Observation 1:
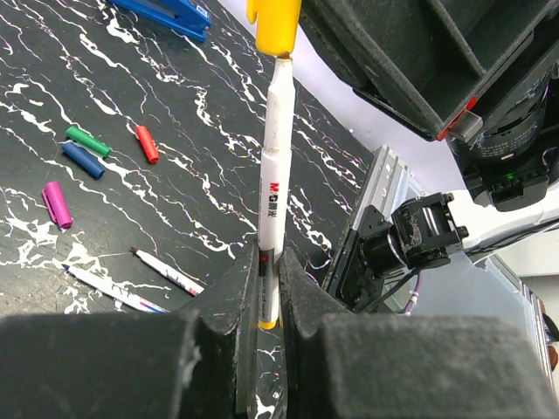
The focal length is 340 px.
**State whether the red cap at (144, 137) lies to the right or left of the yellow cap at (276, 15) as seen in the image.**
left

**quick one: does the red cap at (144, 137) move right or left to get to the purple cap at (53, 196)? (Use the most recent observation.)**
left

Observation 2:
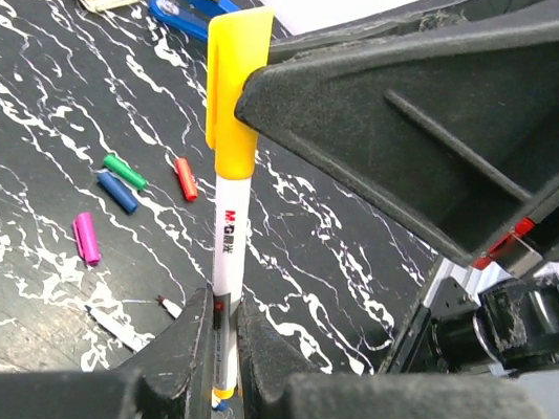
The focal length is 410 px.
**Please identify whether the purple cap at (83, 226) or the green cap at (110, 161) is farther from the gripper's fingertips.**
green cap

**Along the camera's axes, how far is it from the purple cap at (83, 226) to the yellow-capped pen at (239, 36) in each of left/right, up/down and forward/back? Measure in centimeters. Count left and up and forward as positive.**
-12, 3, -24

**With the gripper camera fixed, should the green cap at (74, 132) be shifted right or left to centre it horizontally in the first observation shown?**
right

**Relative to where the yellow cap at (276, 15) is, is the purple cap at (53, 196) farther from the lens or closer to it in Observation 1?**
farther

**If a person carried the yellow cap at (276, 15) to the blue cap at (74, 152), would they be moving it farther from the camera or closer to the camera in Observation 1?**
farther

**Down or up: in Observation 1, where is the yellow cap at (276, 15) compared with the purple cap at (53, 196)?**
up

